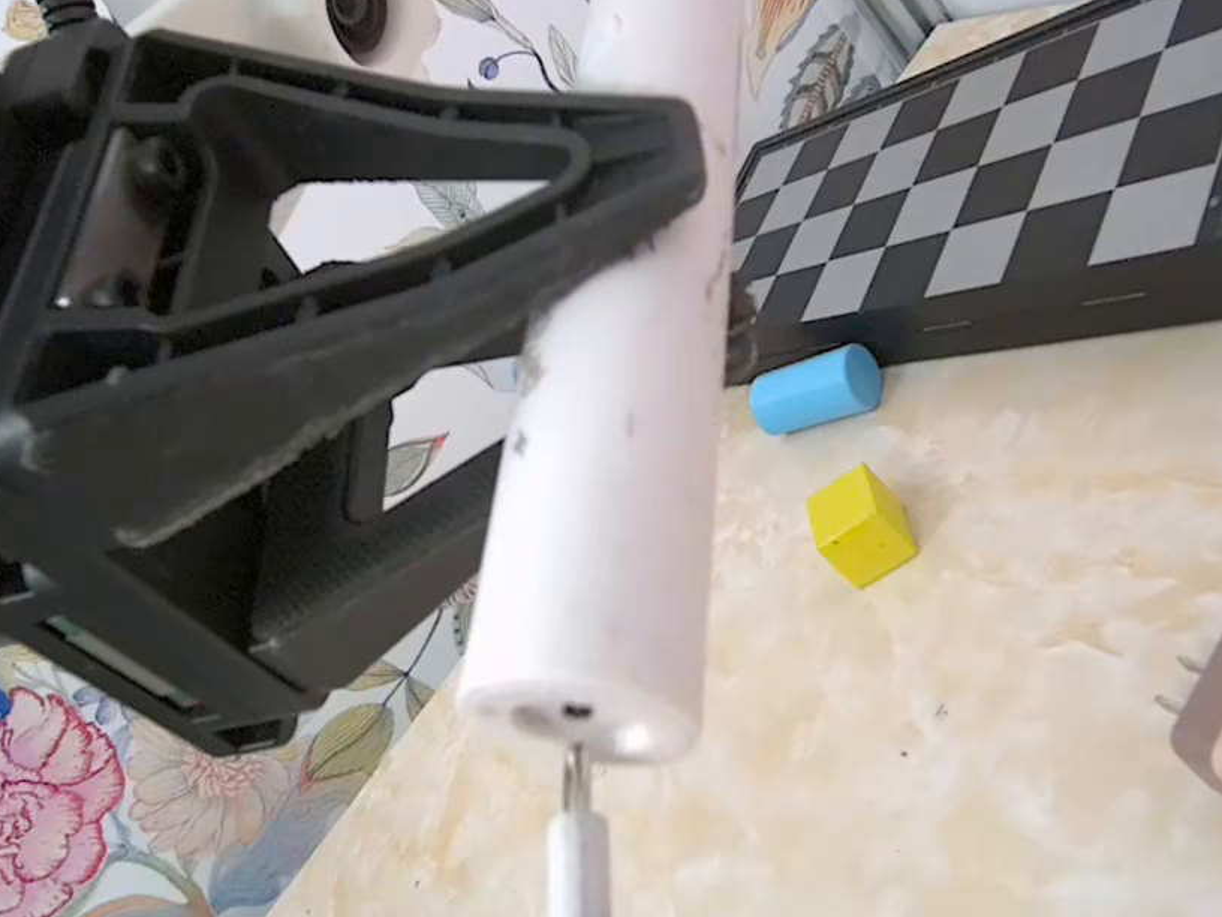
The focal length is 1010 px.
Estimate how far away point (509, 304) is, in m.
0.11
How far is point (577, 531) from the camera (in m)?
0.10
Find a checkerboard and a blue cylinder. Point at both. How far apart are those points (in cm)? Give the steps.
Checkerboard: at (987, 207), depth ~ 42.8 cm
Blue cylinder: at (827, 388), depth ~ 46.4 cm
Offset across the image ~ 9.2 cm
Depth offset = 46.4 - 42.8 = 3.6 cm
Total distance = sqrt(offset across the image**2 + depth offset**2) = sqrt(9.2**2 + 3.6**2) = 9.9 cm
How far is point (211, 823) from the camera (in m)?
0.65
